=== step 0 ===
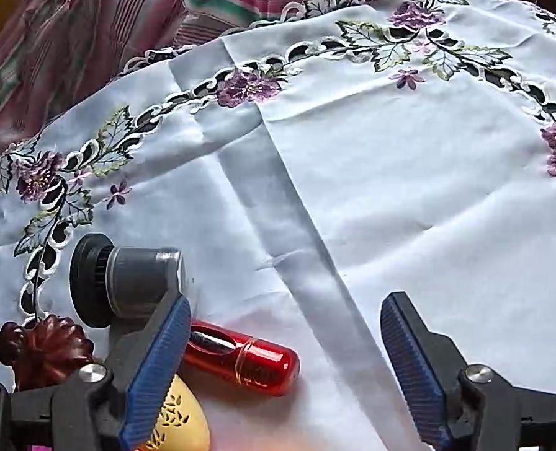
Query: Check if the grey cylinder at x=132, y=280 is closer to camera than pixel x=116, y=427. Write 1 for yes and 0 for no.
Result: 0
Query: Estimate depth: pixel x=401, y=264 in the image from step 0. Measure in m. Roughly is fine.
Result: 0.21
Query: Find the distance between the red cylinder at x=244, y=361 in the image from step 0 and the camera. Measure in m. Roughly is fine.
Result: 0.18
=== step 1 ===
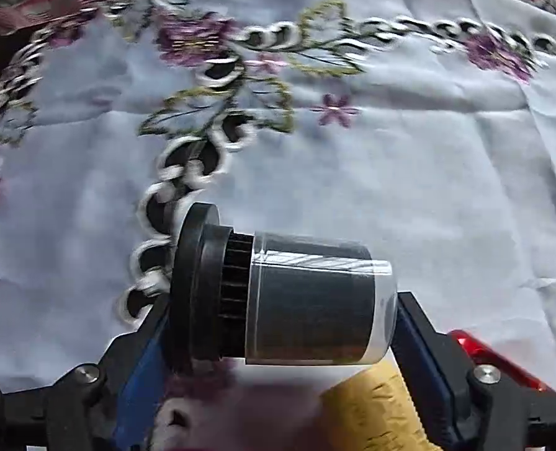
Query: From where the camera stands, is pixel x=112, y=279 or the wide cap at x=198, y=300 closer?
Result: wide cap at x=198, y=300
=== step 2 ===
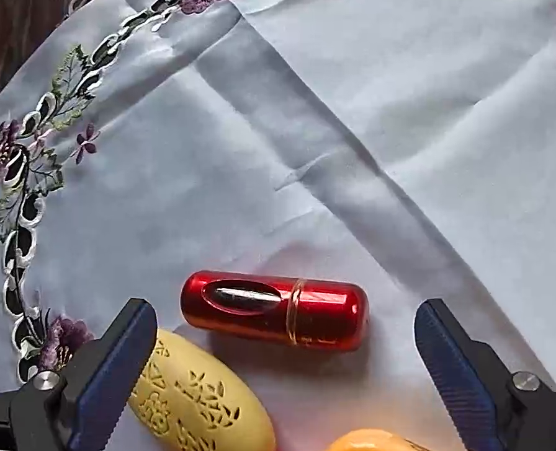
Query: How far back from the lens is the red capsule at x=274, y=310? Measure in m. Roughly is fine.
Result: 0.13
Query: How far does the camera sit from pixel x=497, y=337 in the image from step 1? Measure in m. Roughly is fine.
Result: 0.15
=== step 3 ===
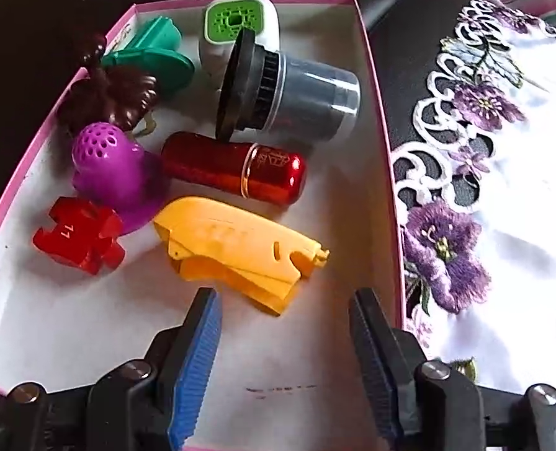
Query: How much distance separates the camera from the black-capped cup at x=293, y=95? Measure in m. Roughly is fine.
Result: 0.17
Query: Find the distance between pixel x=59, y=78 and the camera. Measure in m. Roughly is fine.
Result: 0.28
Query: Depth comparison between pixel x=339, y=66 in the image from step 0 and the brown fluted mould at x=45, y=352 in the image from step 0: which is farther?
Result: pixel x=339, y=66 in the image from step 0
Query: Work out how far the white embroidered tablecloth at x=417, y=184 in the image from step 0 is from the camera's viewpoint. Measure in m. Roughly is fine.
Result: 0.24
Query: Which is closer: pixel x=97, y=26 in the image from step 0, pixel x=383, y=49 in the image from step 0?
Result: pixel x=383, y=49 in the image from step 0
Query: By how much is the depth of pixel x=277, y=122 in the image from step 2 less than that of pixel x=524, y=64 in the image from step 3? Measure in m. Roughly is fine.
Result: 0.08
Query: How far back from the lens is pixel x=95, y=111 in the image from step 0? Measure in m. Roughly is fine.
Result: 0.37
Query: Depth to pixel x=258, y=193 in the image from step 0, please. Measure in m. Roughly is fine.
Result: 0.26
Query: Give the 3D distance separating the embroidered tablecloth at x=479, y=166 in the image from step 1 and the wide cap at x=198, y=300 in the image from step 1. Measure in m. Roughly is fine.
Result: 0.18
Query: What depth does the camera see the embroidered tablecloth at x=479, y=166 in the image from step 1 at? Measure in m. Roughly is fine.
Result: 0.20
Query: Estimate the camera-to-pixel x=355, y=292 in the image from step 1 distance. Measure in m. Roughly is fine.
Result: 0.10
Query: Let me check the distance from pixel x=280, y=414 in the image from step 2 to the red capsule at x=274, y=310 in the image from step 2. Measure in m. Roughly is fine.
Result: 0.05
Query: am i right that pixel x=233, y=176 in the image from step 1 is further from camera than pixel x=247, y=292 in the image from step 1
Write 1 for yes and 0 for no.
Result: 1
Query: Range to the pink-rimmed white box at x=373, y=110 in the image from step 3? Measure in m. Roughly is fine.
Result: 0.19
